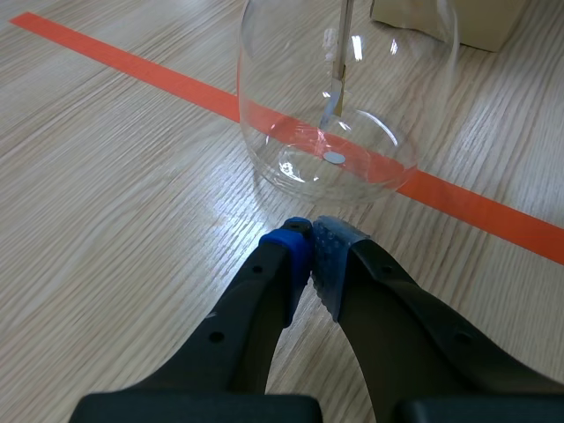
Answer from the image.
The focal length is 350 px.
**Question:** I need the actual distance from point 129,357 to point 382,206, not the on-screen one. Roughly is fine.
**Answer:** roughly 133 mm

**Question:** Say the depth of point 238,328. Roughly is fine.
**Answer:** Maybe 69 mm.

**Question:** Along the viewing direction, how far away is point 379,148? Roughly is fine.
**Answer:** 195 mm.

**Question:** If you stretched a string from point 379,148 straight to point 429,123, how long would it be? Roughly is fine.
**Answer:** 38 mm or so.

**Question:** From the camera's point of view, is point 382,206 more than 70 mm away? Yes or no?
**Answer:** yes

